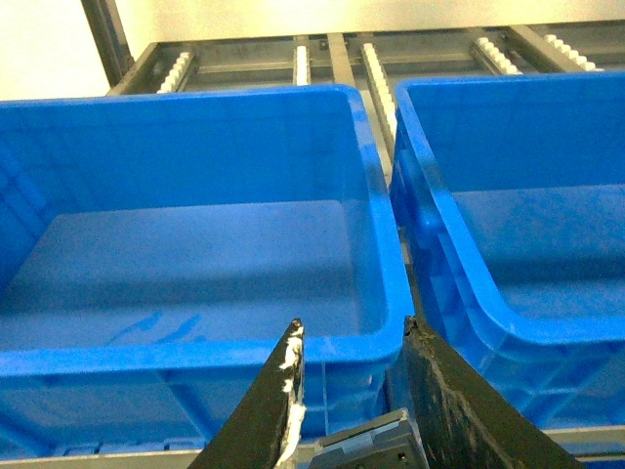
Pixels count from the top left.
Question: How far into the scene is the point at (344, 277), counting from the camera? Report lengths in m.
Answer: 0.443

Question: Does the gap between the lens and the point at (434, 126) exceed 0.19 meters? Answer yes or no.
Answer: Yes.

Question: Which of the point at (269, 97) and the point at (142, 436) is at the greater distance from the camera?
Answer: point at (269, 97)

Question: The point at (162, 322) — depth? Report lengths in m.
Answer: 0.413

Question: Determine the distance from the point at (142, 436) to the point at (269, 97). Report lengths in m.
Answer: 0.335

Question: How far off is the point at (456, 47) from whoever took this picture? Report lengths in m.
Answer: 0.971

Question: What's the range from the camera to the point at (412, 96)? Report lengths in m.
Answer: 0.424

